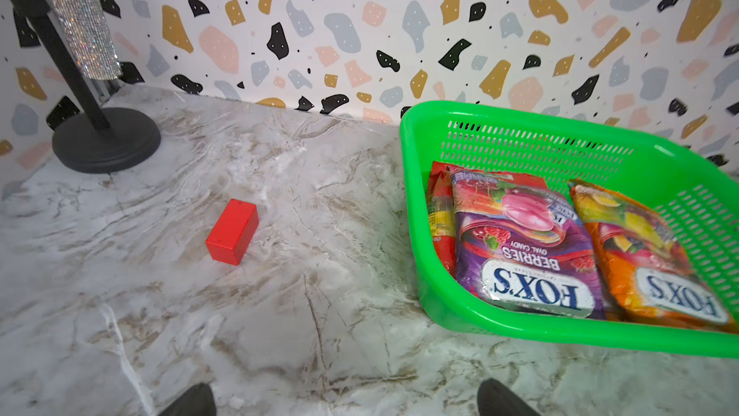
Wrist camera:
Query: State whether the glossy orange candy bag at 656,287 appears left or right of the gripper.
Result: Right.
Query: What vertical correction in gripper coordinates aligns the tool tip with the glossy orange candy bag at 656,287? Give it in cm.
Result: 4.7cm down.
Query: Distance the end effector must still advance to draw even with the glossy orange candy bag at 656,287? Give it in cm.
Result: 12.5cm.
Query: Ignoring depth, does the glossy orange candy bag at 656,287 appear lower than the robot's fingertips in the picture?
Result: No.
